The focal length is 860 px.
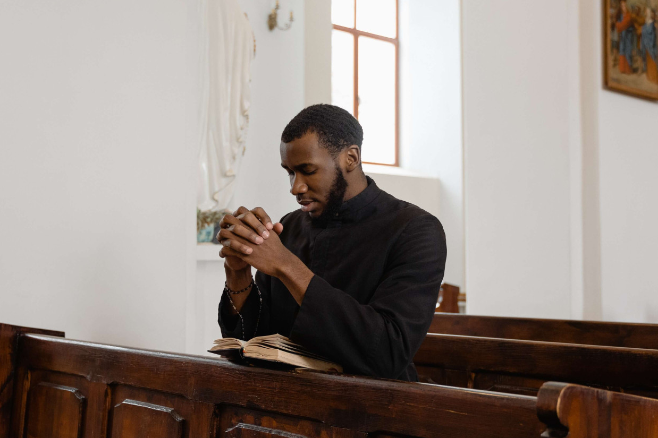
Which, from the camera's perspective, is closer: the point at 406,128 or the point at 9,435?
the point at 9,435

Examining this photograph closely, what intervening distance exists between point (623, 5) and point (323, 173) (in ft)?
11.8

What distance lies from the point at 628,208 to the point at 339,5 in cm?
640

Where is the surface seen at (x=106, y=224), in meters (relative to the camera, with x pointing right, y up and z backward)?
(-0.83, -0.02, -3.25)

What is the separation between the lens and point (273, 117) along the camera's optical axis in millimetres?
8836

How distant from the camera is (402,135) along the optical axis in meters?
11.6

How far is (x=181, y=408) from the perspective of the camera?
6.77ft

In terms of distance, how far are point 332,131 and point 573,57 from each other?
309 centimetres

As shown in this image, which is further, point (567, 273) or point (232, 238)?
point (567, 273)

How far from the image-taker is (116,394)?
2.26 metres

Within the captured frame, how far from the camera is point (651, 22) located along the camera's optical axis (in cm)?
546

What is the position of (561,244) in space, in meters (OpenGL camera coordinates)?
(1.32, -0.14, -4.89)

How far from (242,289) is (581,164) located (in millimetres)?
3167

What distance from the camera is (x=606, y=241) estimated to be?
16.3ft

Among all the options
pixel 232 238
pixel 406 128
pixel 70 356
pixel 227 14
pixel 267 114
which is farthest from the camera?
pixel 406 128

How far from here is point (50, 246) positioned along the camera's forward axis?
3.09 meters

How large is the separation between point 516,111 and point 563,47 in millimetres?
446

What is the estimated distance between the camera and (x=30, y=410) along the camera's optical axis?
2514 millimetres

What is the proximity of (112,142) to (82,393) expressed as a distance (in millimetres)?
1220

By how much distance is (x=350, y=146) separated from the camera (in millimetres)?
2309

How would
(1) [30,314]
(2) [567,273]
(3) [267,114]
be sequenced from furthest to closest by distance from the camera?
(3) [267,114] → (2) [567,273] → (1) [30,314]

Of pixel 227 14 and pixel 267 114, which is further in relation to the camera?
pixel 267 114

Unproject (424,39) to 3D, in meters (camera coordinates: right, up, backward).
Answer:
(1.26, 2.36, -11.40)
